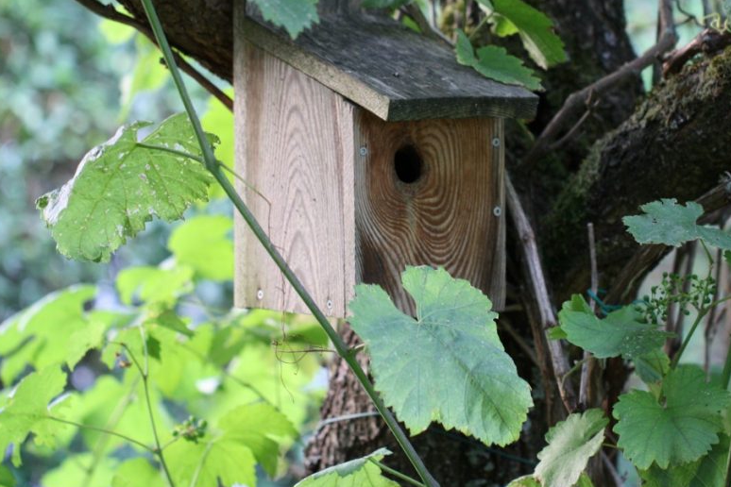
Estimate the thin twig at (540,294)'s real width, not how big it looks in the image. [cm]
1.4 cm
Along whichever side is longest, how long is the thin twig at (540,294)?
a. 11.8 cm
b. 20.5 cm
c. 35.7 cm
b.
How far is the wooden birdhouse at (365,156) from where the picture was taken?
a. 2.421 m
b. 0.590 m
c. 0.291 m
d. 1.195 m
d.
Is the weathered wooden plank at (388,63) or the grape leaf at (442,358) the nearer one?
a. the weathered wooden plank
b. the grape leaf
b.
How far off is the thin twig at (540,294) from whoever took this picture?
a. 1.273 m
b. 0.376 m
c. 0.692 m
a.
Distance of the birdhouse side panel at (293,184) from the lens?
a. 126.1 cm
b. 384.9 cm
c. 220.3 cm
a.
